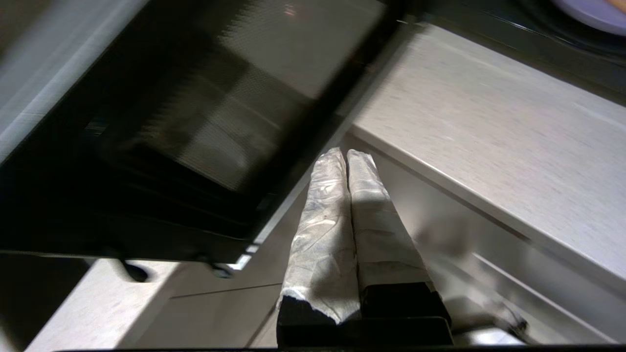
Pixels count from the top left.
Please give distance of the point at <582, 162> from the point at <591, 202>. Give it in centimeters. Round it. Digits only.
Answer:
4
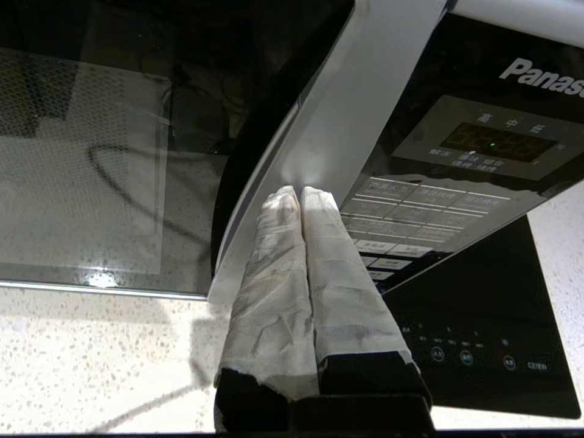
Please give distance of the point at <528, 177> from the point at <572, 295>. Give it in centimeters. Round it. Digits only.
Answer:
36
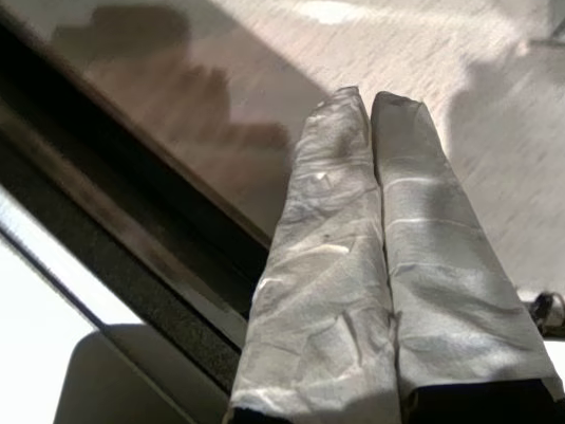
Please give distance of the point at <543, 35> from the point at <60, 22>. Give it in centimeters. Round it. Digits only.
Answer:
27
